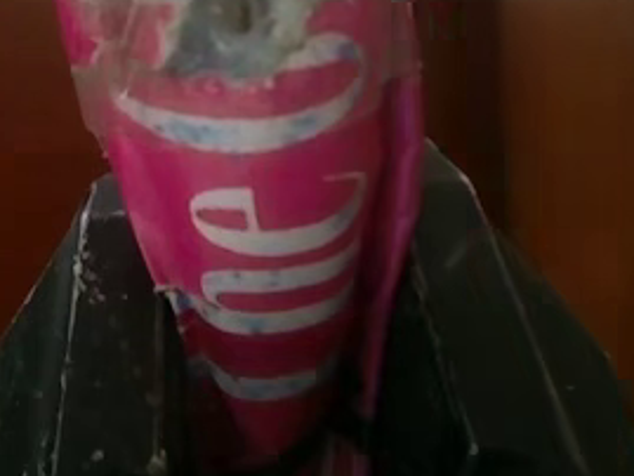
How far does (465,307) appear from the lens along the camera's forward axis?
0.228 ft

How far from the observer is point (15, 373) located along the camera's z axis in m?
0.07

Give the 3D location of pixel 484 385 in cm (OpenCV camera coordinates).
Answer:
(1.1, 1.0, 6.6)

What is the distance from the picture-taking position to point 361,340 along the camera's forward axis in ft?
0.24

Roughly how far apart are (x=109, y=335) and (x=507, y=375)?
0.03 meters

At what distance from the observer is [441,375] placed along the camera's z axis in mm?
66

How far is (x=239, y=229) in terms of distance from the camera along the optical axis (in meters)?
0.06

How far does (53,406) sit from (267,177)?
21 mm

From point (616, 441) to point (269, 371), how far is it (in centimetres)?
2.3

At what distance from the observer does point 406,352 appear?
0.230ft

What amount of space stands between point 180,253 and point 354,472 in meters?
0.02

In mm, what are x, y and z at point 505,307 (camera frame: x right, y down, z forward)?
(13, 5, 70)

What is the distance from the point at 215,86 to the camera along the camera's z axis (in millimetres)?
59

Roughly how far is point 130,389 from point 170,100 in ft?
0.06

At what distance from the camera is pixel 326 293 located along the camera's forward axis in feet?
0.22

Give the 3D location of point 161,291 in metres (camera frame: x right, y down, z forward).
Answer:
(-0.011, 0.004, 0.068)

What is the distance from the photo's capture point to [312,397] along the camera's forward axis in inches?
2.86
